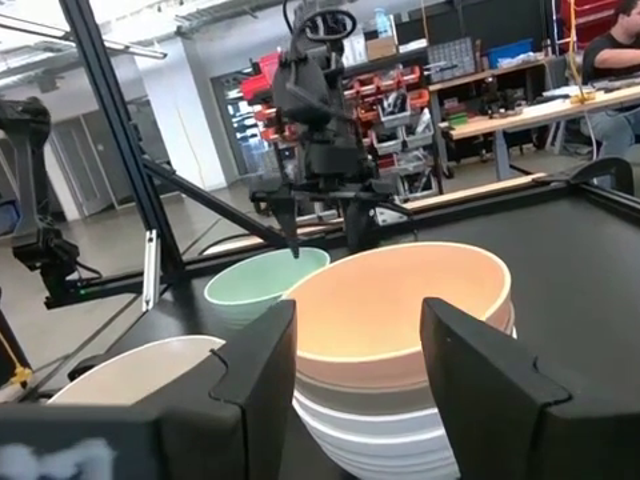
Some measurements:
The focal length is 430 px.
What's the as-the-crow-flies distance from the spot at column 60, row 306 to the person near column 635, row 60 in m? My estimate is 2.91m.
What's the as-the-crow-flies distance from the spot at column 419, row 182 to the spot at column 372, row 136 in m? My estimate is 0.44m.
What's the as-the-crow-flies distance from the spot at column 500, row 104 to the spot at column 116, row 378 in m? My estimate is 2.59m.
